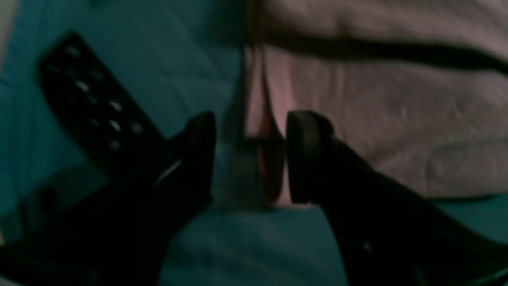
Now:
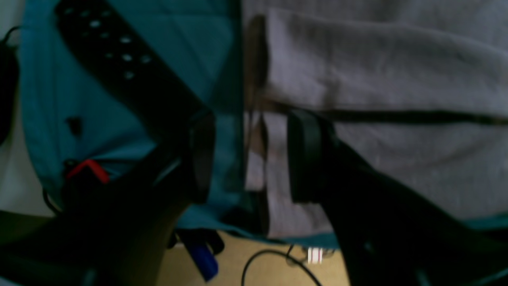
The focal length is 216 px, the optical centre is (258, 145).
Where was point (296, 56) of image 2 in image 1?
hidden
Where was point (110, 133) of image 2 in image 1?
hidden
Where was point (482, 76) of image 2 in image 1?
out of view
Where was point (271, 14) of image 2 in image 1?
[284, 81]
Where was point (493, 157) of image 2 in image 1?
out of view
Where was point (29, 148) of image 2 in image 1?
out of view
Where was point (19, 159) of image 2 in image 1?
out of view
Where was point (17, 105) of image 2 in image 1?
out of view
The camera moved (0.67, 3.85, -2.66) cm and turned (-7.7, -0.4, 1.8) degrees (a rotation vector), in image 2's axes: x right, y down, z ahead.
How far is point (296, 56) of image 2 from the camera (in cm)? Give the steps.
Same point in image 1: hidden, so can't triangulate
Depth by eye ≈ 17.1 cm
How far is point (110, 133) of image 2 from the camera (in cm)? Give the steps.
Same point in image 1: hidden, so can't triangulate
Depth by eye ≈ 19.0 cm
